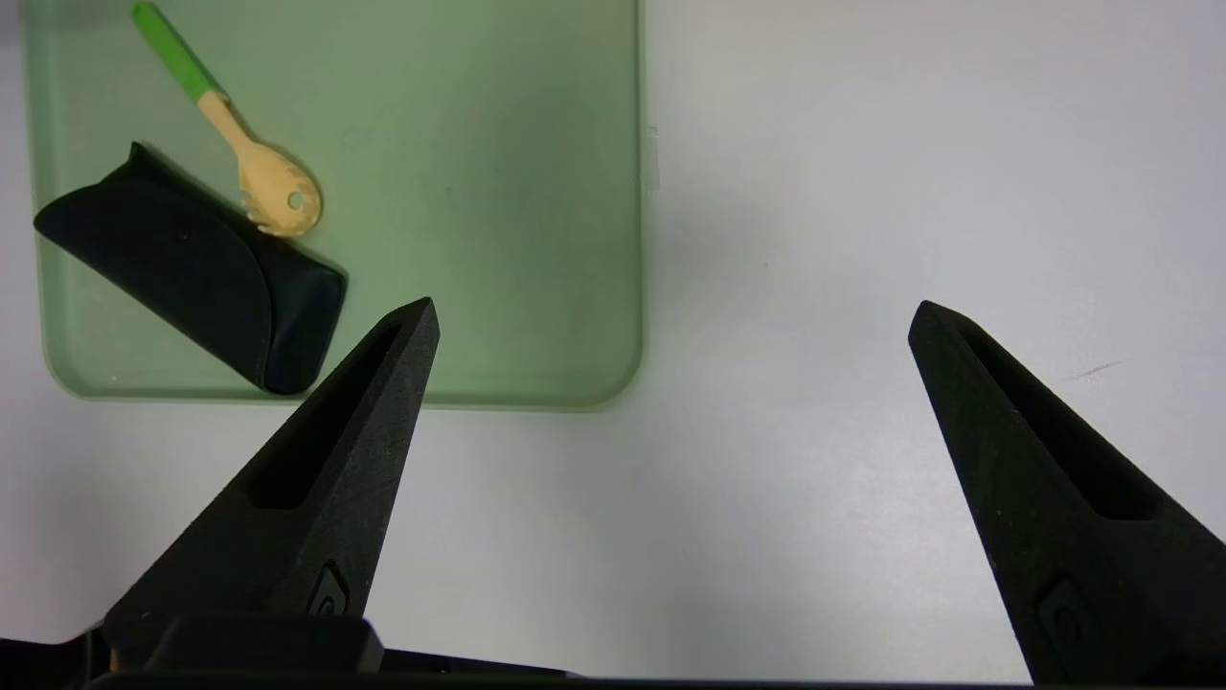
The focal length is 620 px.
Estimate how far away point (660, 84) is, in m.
0.306
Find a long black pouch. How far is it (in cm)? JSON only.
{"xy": [223, 279], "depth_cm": 32.2}
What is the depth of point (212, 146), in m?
0.359
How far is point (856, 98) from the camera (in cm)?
28.7
